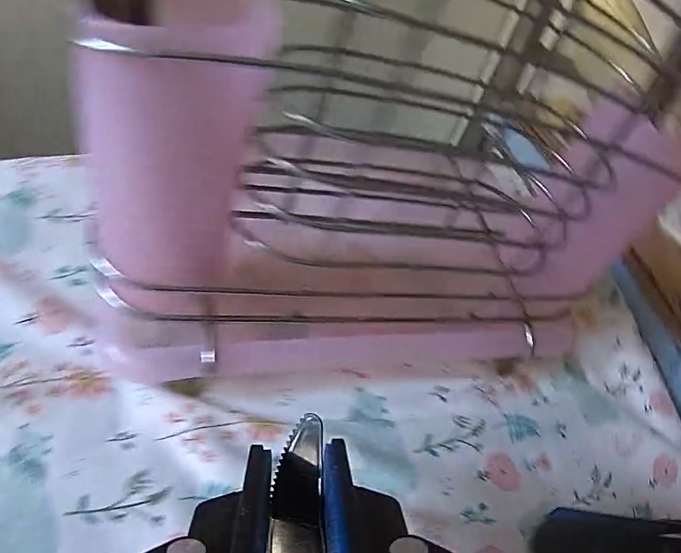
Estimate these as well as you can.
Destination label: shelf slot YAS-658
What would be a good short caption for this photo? Gripper facing a pink dish rack
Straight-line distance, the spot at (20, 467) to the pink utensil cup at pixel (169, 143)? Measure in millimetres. Looks like 148 millimeters.
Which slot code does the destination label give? YAS-658
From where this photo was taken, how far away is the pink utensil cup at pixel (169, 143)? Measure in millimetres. Somewhere near 133 millimeters.
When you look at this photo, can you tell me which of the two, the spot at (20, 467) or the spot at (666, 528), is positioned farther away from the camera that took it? Looks like the spot at (20, 467).
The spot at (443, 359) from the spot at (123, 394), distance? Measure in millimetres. Around 157 millimeters, point to point.
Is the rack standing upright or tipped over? The rack is standing upright on the cloth.
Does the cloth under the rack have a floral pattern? Yes, it is printed with flowers and leaves.
